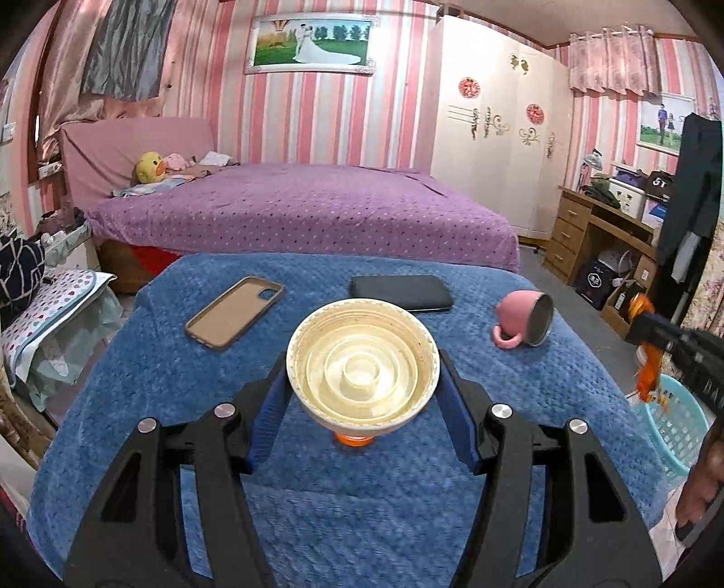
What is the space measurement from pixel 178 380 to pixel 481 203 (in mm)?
2659

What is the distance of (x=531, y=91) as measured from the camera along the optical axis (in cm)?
181.7

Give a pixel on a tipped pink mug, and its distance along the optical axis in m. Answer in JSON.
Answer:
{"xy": [525, 318], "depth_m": 0.330}

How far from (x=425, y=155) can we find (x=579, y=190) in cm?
152.8

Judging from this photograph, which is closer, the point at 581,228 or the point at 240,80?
the point at 581,228

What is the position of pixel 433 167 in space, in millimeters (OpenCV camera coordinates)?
(620, -1039, 2205)

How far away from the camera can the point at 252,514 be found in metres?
0.142

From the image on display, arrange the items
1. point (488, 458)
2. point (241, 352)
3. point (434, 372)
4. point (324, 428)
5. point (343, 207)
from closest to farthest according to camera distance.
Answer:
point (488, 458) → point (434, 372) → point (324, 428) → point (241, 352) → point (343, 207)

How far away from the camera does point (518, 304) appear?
1.150ft

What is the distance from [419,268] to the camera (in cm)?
50.4

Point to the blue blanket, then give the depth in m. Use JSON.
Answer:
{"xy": [192, 381], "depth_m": 0.246}

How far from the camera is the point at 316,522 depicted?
0.149m

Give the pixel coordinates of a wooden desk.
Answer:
(602, 235)

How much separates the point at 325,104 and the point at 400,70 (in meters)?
0.872

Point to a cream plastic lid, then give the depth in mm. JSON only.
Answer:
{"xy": [362, 373], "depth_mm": 107}

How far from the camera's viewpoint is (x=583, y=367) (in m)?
0.307

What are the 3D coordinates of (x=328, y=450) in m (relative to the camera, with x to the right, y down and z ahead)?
(-0.029, 0.140, 0.212)

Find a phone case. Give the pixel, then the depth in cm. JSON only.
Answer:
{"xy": [235, 311], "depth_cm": 35.4}

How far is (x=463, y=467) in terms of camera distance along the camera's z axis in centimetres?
20.0

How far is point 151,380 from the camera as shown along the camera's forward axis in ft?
0.766

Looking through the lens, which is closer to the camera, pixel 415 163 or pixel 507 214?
pixel 507 214

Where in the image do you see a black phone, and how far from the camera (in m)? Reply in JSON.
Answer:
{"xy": [400, 293], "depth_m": 0.420}

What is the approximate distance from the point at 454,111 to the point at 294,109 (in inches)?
61.55
